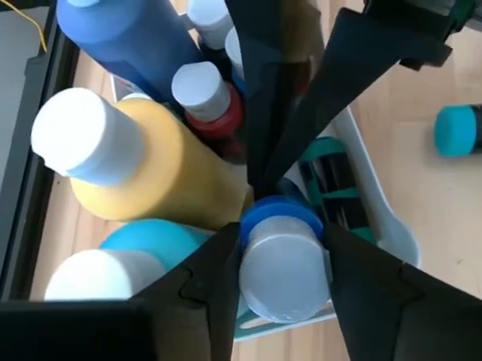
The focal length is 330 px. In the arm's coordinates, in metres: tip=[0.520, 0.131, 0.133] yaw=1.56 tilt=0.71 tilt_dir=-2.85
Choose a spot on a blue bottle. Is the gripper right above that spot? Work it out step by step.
Blue bottle: at (280, 263)
Spot straight below the gripper: (283, 240)
Gap right in the image ≈ 0.001 m
Gap up in the image ≈ -0.009 m
Image right, in the arm's axes = (cos(yaw), sin(yaw)) = (cos(1.56), sin(1.56)) = (0.011, 1.000)
Image up, in the arm's axes = (-sin(yaw), cos(yaw)) = (-1.000, 0.011)
Move = gap right * image right + gap up * image up = 0.001 * (0.011, 1.000) + (-0.009) * (-1.000, 0.011) = (0.009, 0.001) m
Target = tip + move = (0.520, 0.131) + (0.009, 0.001) = (0.529, 0.132) m
Length of the move = sqrt(0.009^2 + 0.001^2) = 0.009 m
Lined up (within 0.02 m)? 0.009 < 0.02, so yes
